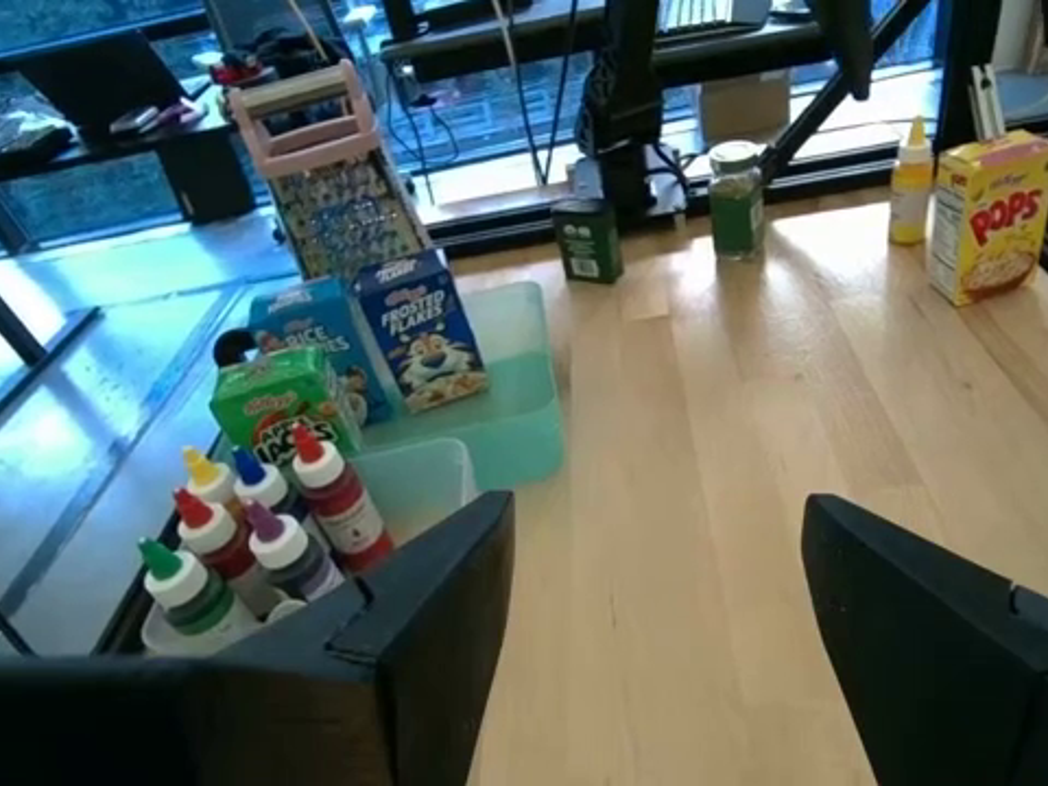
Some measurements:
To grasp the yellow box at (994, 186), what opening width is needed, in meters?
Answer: 0.085 meters
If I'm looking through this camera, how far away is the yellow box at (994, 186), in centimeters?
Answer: 53.2 centimeters
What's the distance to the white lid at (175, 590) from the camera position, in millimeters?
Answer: 377 millimeters
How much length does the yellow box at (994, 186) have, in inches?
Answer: 5.0 inches
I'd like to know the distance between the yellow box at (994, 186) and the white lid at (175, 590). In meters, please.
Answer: 0.611 meters
